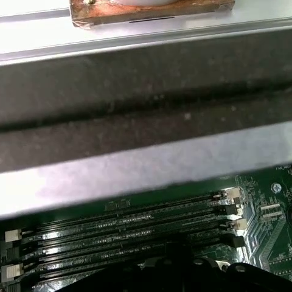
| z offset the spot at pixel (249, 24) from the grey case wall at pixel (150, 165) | 206 millimetres |
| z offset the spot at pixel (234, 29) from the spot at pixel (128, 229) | 67 millimetres |
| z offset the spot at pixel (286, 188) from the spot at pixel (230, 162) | 146 millimetres |
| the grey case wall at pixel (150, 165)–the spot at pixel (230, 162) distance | 10 millimetres |
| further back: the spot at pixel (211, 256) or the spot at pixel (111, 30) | The spot at pixel (111, 30) |
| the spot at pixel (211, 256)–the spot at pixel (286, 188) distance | 77 millimetres |
